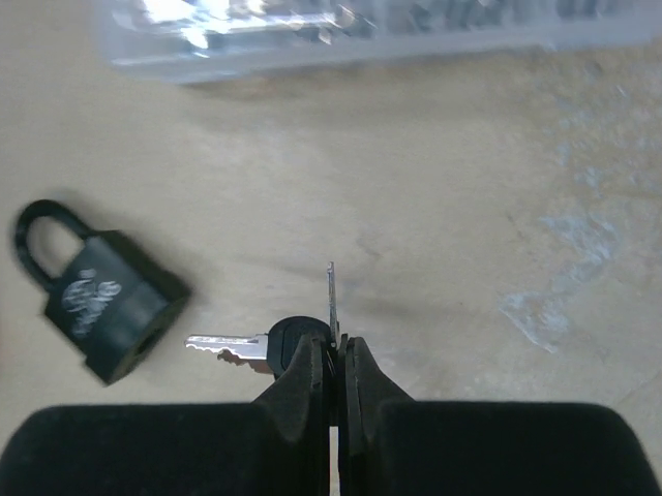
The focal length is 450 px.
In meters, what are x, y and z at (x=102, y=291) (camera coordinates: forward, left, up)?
(0.195, 0.098, -0.019)

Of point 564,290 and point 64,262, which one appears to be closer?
point 564,290

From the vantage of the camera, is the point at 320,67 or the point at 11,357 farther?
the point at 11,357

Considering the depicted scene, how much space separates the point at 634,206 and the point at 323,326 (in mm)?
131

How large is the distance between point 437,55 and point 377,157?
0.046 metres

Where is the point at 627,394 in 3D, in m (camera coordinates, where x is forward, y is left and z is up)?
(0.185, -0.126, -0.062)

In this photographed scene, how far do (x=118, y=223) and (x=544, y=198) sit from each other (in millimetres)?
192

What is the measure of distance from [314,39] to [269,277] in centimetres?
10.4

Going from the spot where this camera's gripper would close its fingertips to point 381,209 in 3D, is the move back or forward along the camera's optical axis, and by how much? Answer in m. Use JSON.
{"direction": "forward", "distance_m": 0.045}

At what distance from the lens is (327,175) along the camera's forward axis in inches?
7.66

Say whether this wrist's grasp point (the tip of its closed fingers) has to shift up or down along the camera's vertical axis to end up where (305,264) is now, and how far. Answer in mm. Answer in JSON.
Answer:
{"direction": "up", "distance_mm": 21}

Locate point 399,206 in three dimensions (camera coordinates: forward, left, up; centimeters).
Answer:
(19.1, -2.9, 1.8)

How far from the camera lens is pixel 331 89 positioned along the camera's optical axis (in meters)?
0.188

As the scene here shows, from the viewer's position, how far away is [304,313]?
207mm

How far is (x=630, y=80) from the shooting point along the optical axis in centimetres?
16.7

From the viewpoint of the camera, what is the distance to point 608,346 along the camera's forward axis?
0.183 meters

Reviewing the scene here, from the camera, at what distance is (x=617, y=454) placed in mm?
31

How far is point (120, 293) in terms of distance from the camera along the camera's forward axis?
0.633 feet

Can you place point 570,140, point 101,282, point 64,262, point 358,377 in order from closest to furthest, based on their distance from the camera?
point 358,377
point 570,140
point 101,282
point 64,262

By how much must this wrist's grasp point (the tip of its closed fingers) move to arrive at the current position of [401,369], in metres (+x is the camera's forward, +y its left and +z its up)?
(0.054, -0.030, -0.027)

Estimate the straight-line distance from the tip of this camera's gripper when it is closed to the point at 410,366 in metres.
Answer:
0.068

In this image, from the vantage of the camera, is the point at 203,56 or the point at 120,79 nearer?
the point at 203,56

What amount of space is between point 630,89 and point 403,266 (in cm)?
11.0

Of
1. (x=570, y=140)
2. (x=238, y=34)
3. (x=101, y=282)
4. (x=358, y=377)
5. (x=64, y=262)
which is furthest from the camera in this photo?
(x=64, y=262)

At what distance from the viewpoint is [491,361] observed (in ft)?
0.635

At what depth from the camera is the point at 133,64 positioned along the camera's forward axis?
160 mm

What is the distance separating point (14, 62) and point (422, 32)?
0.636ft
